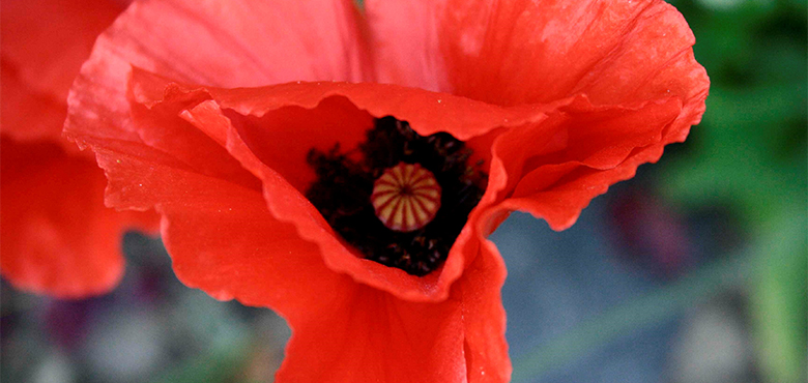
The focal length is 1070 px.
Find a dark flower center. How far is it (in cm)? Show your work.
Position in the image: (401, 185)
Opposite edges: (312, 183), (475, 204)
Span in the image = sqrt((475 - 312)^2 + (204 - 183)^2) = 164 px
True span: about 2.1 cm
Depth = focal length * true span / span in the image = 1070 * 2.1 / 164 = 13.7 cm
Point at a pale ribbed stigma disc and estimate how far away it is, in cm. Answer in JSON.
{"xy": [406, 197], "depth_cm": 13.6}
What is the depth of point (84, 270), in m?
0.160
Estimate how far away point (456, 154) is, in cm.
13.9
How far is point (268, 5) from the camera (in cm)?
12.3
